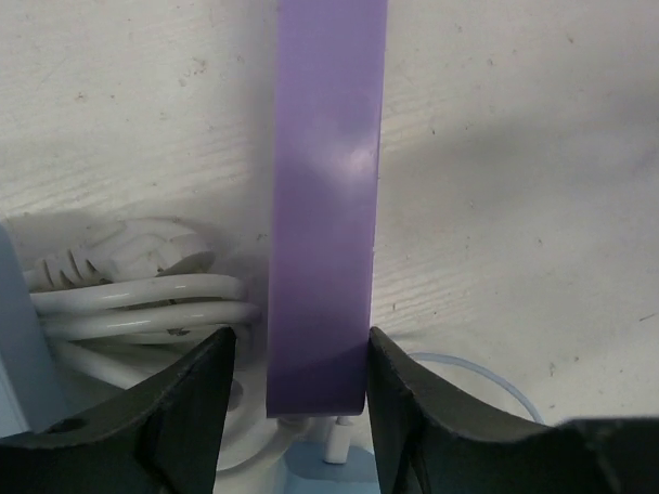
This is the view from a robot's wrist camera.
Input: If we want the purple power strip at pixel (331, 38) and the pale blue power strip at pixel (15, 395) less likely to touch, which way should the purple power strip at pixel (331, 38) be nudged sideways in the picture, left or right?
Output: right
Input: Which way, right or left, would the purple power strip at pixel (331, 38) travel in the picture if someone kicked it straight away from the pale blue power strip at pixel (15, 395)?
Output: right
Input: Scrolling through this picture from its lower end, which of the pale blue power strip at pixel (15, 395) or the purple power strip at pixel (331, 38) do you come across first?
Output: the pale blue power strip
